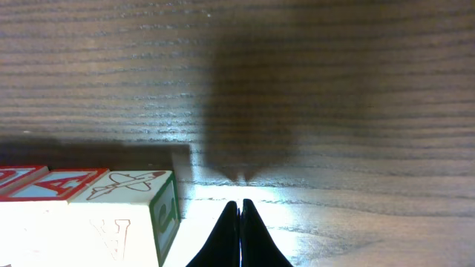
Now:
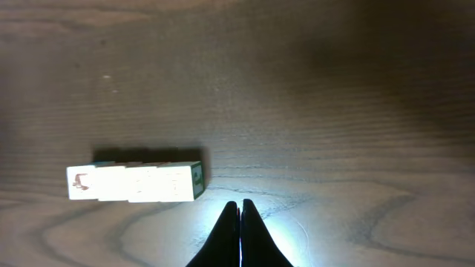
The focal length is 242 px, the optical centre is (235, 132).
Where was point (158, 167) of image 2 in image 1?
[71, 202]
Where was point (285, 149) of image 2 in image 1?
[342, 155]
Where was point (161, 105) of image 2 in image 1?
[77, 49]
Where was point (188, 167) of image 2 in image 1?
[145, 206]
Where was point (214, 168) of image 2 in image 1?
[196, 183]
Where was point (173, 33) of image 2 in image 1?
out of view
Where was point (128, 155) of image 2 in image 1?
[18, 153]
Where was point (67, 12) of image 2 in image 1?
out of view
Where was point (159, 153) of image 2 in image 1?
[83, 151]
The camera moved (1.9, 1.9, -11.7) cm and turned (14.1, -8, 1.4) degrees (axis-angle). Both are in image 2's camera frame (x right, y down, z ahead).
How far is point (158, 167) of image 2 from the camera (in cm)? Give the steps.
Match in image 1: (71, 202)
Lens distortion: small
Corrected for the turn = (71, 202) rotated by (-14.1, 8, -1.4) degrees = (105, 268)
Shift in y = 268 - 167 = 101 px
Pixels from centre = 268 - 132 = 136 px
Depth = (focal length · move down - pixels from centre · move ahead) / shift = (242 · 1.9 - 136 · (-11.7)) / 101 = (459.8 - (-1591.2)) / 101 = 2051 / 101 = 20.3 cm
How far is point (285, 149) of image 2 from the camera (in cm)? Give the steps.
Match in image 1: (342, 155)
Lens distortion: small
Corrected for the turn = (342, 155) rotated by (-14.1, 8, -1.4) degrees = (395, 219)
Shift in x = 395 - 285 = 110 px
Pixels from centre = 395 - 235 = 160 px
Depth = (focal length · move right - pixels from centre · move ahead) / shift = (242 · 1.9 - 160 · (-11.7)) / 110 = (459.8 - (-1872)) / 110 = 2331.8 / 110 = 21.2 cm
